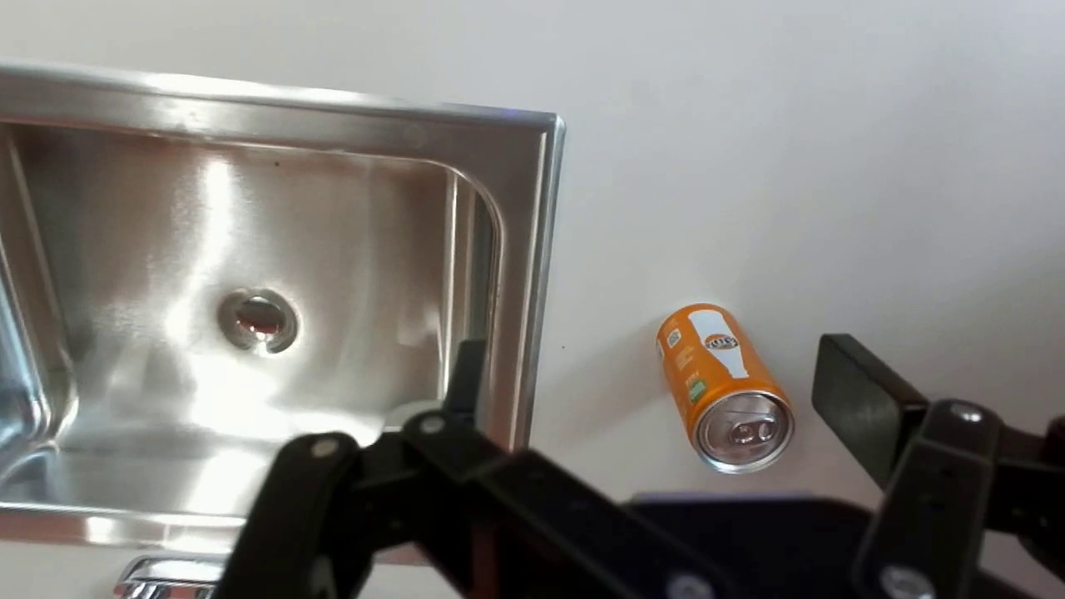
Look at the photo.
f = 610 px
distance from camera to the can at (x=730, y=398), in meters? 0.315
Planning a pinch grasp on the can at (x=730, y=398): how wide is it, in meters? 0.053
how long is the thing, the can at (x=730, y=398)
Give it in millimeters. 110
